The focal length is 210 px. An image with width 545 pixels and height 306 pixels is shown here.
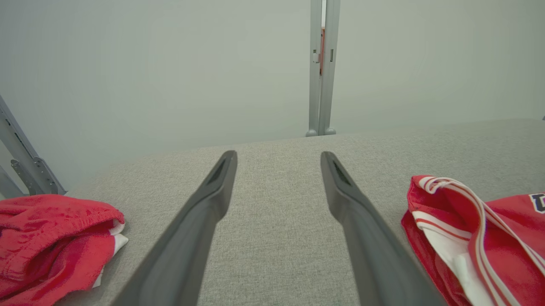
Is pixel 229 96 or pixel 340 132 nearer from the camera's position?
pixel 229 96

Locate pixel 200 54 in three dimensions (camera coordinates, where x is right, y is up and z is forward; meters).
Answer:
(-0.206, 0.266, 0.591)

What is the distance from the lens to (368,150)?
356mm

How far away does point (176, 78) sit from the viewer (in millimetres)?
618

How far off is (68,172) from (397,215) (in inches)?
41.03

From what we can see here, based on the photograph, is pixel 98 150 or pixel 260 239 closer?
pixel 260 239

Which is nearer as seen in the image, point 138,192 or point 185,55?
point 138,192

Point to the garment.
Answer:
[477, 238]

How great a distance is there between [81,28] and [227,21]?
0.39 meters

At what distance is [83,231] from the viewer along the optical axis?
206mm

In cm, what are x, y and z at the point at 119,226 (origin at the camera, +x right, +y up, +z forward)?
(-17.4, -9.1, 23.0)

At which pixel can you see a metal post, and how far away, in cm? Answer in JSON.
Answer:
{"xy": [328, 76], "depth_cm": 64.9}

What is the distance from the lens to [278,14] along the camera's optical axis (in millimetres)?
557

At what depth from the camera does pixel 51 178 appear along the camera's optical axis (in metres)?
0.75

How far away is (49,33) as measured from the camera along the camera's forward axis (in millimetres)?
526

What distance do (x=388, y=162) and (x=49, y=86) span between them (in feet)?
3.03

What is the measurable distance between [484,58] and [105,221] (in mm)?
1061

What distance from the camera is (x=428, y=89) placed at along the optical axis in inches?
27.24

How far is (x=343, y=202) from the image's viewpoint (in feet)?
0.26
